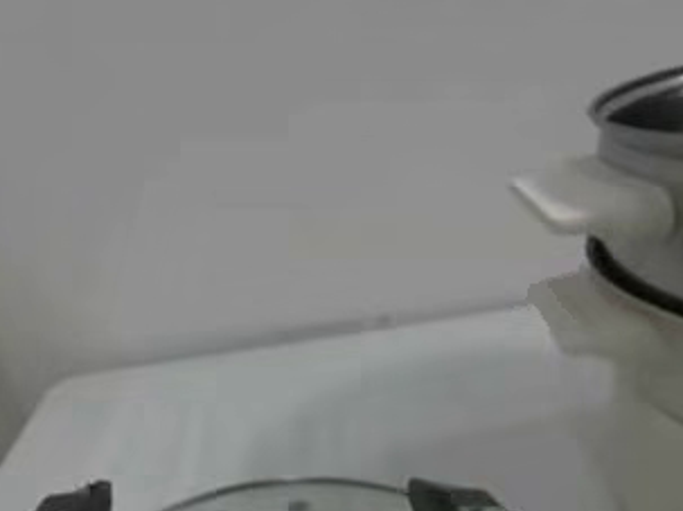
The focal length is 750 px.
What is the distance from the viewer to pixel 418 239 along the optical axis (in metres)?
0.730

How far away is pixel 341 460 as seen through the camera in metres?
0.524

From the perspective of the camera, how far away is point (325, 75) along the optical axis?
0.685m

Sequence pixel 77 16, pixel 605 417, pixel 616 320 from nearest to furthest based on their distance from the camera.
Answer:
1. pixel 616 320
2. pixel 605 417
3. pixel 77 16

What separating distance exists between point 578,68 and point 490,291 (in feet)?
0.684

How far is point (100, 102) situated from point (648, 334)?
1.702 ft

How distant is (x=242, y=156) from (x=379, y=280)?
7.00 inches

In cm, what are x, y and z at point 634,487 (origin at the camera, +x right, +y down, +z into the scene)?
(14.7, 11.9, 39.6)

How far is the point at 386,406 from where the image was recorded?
1.939 ft

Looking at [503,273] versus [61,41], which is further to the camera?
[503,273]

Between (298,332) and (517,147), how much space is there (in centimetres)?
26.4

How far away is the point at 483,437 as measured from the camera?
1.741 feet

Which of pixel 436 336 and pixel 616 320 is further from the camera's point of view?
pixel 436 336

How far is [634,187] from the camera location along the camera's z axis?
0.339 meters

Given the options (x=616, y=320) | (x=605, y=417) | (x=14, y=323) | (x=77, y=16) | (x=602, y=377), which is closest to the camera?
(x=616, y=320)

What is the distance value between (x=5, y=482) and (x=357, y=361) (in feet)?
1.054

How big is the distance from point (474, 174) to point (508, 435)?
0.270 meters

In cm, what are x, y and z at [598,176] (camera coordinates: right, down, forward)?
(11.3, -3.4, 36.3)

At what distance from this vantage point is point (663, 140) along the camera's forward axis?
1.065ft

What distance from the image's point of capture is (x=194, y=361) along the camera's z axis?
2.408ft

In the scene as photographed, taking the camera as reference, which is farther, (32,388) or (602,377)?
(32,388)

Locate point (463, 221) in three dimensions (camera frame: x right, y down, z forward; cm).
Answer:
(11.0, -3.0, 72.7)

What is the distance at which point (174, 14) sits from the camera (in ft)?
2.175
